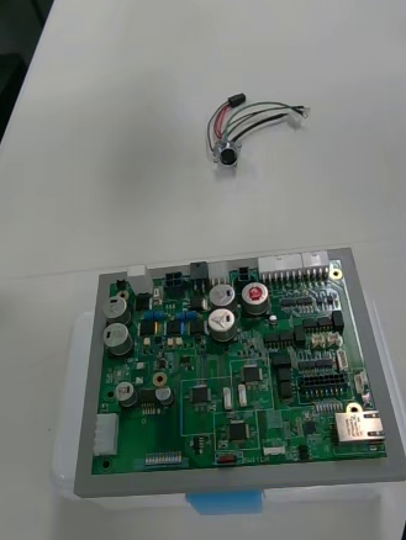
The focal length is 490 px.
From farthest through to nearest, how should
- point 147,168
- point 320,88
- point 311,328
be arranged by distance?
point 320,88, point 147,168, point 311,328

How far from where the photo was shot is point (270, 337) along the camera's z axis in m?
0.320

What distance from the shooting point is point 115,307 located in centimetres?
33.5

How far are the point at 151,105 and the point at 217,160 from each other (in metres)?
0.184

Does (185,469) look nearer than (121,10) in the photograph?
Yes

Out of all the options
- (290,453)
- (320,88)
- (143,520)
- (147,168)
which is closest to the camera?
(290,453)

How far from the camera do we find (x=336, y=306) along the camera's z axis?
327 mm

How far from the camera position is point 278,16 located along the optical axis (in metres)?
0.874

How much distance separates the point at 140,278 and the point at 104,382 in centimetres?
7.6

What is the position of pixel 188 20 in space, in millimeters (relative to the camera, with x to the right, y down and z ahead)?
(-28, -475, 918)

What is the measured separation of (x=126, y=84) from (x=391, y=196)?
0.482 meters

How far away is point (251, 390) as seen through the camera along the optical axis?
302 mm

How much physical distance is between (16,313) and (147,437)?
1.032 feet

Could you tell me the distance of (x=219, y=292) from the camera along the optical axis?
32.9 cm

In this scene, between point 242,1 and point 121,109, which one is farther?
point 242,1

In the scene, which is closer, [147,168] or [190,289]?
[190,289]

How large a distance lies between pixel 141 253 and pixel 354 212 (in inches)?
10.02

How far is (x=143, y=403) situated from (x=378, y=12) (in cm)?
81.8

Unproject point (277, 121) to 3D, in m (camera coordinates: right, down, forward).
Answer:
(0.105, -0.212, 0.693)

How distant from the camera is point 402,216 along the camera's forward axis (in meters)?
0.553

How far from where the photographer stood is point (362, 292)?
0.330 m

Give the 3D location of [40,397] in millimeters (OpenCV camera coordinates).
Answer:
(-162, 127, 479)

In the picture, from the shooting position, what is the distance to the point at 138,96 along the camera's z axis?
0.785 m
